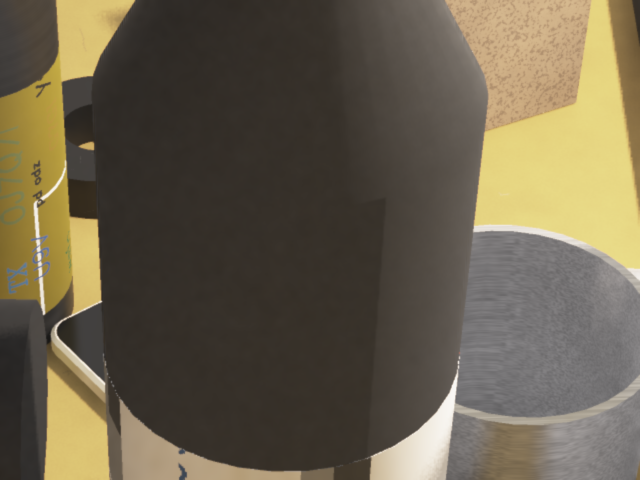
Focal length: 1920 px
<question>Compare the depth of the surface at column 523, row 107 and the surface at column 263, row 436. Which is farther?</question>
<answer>Looks like the surface at column 523, row 107.</answer>
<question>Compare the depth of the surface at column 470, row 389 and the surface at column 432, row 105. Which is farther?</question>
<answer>Looks like the surface at column 470, row 389.</answer>
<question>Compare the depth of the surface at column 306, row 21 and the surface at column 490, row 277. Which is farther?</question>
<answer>Looks like the surface at column 490, row 277.</answer>
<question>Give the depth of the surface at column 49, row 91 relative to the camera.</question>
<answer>I'd estimate 637 millimeters.</answer>
